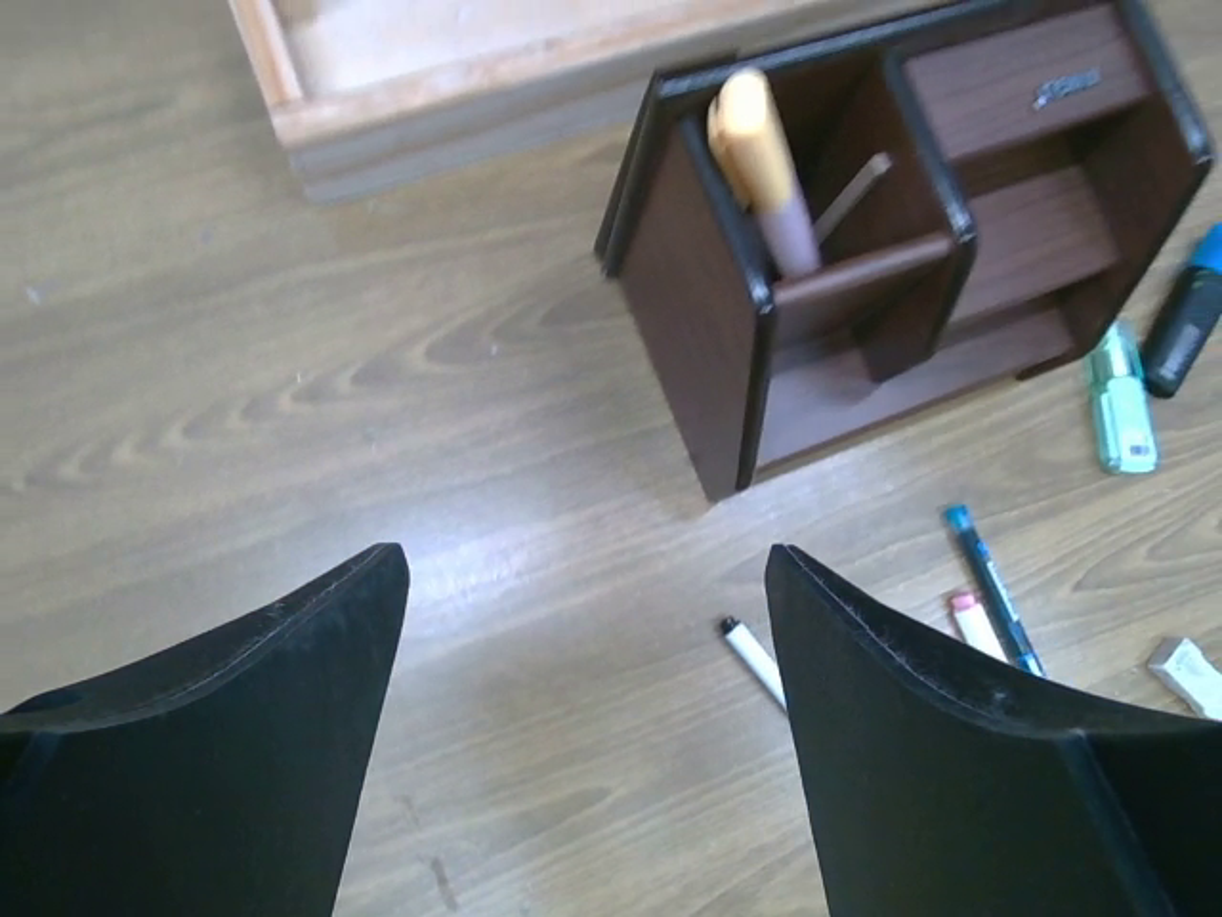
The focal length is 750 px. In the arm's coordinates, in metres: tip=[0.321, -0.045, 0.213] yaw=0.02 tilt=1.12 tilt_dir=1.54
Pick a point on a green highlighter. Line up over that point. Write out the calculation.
Green highlighter: at (1114, 363)
Spot straight below the gripper: (555, 612)
Gap right in the image: about 0.285 m
Gap up in the image: about 0.125 m
Image right, in the arm's axes = (cos(yaw), sin(yaw)) = (cos(0.02), sin(0.02)) = (1.000, 0.020)
Image up, in the arm's axes = (-sin(yaw), cos(yaw)) = (-0.020, 1.000)
Move = gap right * image right + gap up * image up = 0.285 * (1.000, 0.020) + 0.125 * (-0.020, 1.000) = (0.282, 0.131) m
Goal = tip + move = (0.321, -0.045) + (0.282, 0.131) = (0.603, 0.086) m
Distance to move = sqrt(0.282^2 + 0.131^2) = 0.311 m
Lined up before the move (within 0.02 m)? 0.311 >= 0.02, so no
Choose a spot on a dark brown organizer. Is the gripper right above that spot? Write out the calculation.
Dark brown organizer: at (995, 253)
Spot straight below the gripper: (555, 612)
Gap right in the image: about 0.171 m
Gap up in the image: about 0.137 m
Image right, in the arm's axes = (cos(yaw), sin(yaw)) = (cos(0.02), sin(0.02)) = (1.000, 0.020)
Image up, in the arm's axes = (-sin(yaw), cos(yaw)) = (-0.020, 1.000)
Move = gap right * image right + gap up * image up = 0.171 * (1.000, 0.020) + 0.137 * (-0.020, 1.000) = (0.168, 0.140) m
Goal = tip + move = (0.321, -0.045) + (0.168, 0.140) = (0.489, 0.095) m
Distance to move = sqrt(0.168^2 + 0.140^2) = 0.219 m
Lined up (within 0.02 m)? 0.219 >= 0.02, so no
